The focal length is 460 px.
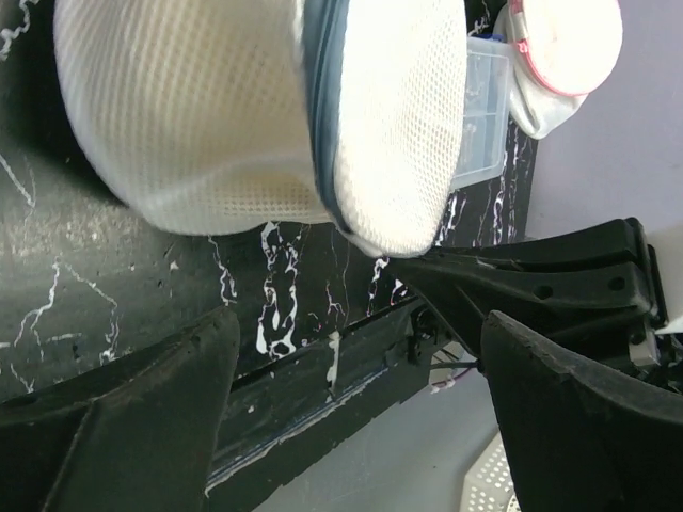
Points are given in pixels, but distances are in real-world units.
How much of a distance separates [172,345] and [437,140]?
181 millimetres

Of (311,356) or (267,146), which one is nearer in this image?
(267,146)

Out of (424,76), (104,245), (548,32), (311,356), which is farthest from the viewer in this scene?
(548,32)

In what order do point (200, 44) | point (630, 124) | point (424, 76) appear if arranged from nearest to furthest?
point (200, 44) → point (424, 76) → point (630, 124)

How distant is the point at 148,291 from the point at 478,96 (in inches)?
13.26

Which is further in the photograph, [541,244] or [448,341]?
[448,341]

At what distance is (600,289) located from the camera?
0.209 m

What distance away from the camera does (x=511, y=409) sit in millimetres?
115

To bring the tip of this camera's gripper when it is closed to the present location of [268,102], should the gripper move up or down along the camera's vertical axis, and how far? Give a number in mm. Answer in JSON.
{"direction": "up", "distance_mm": 75}

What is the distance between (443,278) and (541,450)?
0.496ft

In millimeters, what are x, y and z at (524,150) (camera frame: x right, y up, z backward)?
(265, 152, -653)

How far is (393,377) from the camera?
50.9cm

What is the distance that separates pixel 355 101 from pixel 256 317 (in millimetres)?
208

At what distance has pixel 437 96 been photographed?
23.4 centimetres

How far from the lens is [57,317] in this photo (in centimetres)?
24.2

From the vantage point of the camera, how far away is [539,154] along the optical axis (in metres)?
0.736

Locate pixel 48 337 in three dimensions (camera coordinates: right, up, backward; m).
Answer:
(-0.149, -0.042, -0.240)

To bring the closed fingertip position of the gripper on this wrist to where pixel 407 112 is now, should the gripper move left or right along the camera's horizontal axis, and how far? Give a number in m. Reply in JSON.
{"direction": "right", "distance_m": 0.025}

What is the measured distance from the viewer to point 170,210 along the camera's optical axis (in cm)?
21.5

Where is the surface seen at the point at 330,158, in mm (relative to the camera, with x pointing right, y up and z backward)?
(-4, 36, -171)

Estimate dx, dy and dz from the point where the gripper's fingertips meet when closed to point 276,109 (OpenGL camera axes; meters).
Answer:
(-0.029, 0.073, -0.022)

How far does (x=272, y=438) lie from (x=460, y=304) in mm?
221

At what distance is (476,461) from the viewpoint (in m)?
0.775

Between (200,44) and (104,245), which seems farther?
(104,245)

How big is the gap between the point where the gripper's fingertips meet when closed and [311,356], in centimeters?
26.1

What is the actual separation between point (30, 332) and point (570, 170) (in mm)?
722

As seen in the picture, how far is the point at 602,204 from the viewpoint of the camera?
27.01 inches
